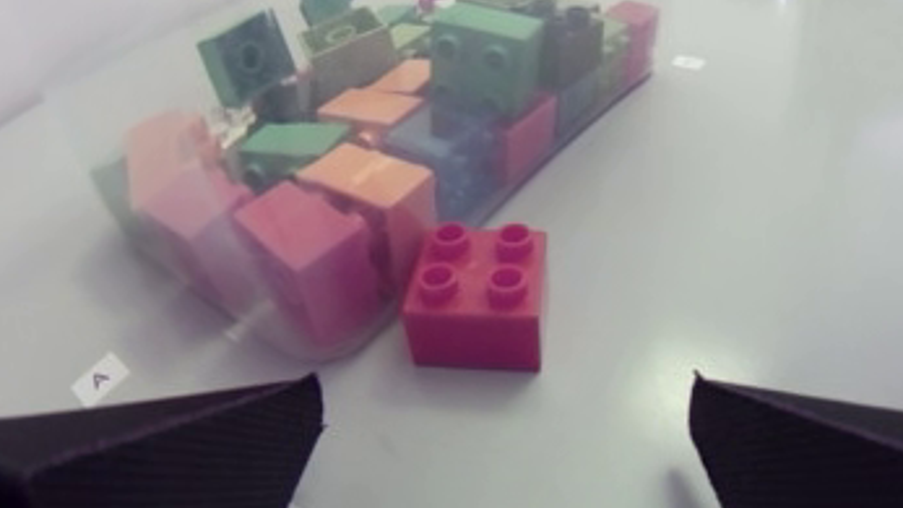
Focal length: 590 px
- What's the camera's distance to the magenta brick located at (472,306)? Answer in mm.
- About 131mm from the camera.
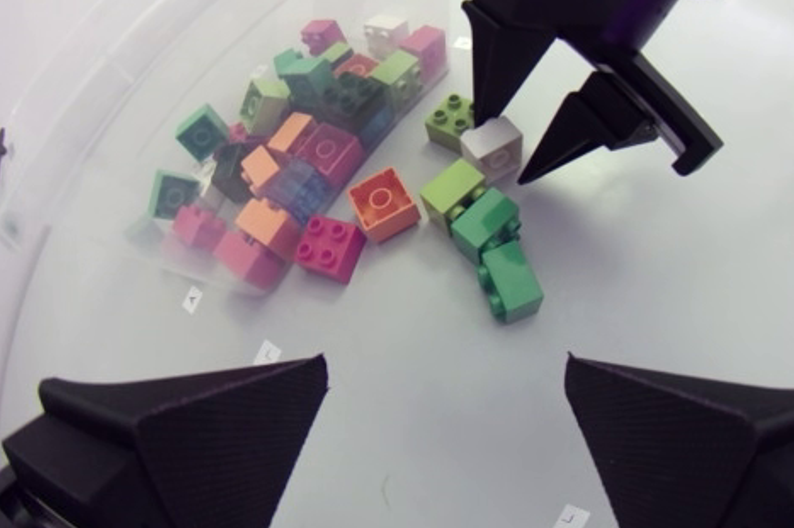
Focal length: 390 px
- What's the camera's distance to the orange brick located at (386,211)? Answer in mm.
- About 217mm from the camera.
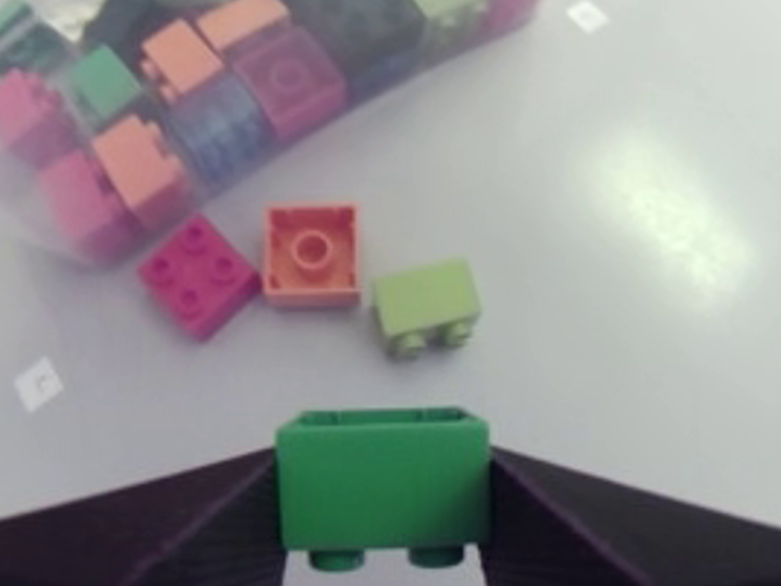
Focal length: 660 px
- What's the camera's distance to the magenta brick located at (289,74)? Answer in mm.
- About 201mm from the camera.
